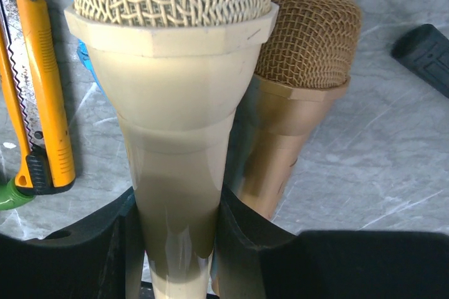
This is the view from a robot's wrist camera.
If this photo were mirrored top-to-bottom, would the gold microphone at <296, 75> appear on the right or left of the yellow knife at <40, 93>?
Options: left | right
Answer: right
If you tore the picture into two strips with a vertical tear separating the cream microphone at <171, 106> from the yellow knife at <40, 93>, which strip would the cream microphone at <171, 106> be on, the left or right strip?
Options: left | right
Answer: right
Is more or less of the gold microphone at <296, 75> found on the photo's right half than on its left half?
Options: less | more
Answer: more
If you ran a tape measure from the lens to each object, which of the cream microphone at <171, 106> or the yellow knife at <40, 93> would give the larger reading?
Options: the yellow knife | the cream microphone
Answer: the yellow knife
